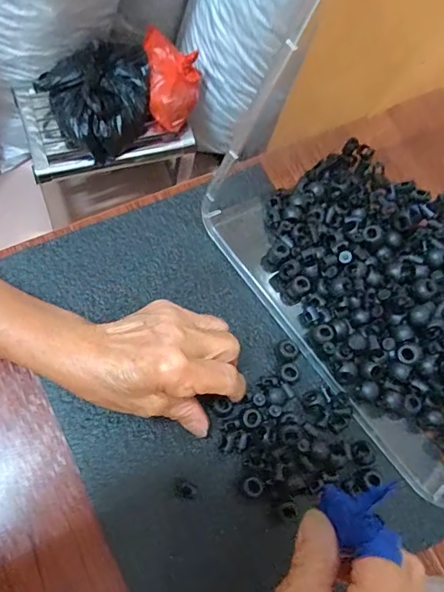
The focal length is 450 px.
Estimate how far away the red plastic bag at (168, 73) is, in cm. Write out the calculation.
Opposite edges: (158, 29), (169, 133)
Physical size: about 18.1 cm
Size in pixels = sqrt((169 - 158)^2 + (133 - 29)^2) = 105 px
Depth = focal length * physical size / size in pixels = 450 * 18.1 / 105 = 77.6 cm
